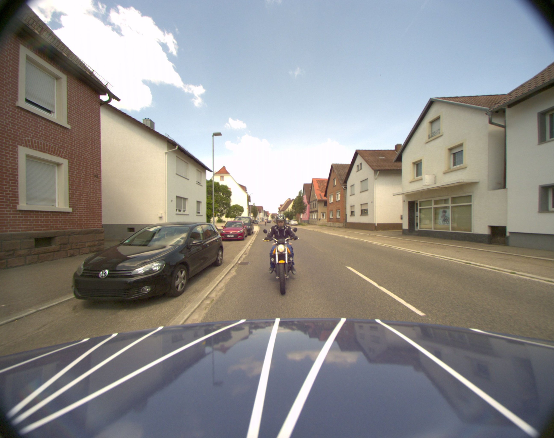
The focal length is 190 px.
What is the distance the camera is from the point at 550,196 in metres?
7.35

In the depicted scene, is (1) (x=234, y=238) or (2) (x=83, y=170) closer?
(2) (x=83, y=170)

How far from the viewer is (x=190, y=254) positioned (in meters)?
4.51

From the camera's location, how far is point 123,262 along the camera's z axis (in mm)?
3627

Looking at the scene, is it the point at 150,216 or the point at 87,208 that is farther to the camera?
the point at 150,216

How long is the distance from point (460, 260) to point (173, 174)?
16699 millimetres

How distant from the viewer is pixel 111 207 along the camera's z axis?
43.0ft

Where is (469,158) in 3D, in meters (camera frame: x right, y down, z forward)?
(9.99, -3.27, 10.13)

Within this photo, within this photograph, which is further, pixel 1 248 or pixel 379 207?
pixel 379 207

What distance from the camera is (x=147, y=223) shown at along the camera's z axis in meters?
13.3

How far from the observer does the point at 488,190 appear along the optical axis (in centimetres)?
933

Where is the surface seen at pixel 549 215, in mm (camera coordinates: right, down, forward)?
(10234, -232, 7338)

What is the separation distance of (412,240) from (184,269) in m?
13.9

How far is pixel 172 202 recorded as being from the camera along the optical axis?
1402 centimetres

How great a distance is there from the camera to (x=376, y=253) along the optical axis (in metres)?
8.88

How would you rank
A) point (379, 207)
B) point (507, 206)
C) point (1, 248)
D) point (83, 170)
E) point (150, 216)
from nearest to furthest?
point (1, 248), point (83, 170), point (507, 206), point (150, 216), point (379, 207)

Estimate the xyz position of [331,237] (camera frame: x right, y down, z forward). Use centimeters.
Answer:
(465, 142, 1691)

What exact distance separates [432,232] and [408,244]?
111 inches

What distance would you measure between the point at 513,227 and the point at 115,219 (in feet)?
70.6

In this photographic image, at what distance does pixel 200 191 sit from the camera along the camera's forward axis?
1931cm

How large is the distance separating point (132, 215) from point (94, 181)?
230 inches

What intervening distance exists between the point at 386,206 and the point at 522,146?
1216cm

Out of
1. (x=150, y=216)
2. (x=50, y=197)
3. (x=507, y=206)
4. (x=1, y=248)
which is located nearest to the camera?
(x=1, y=248)
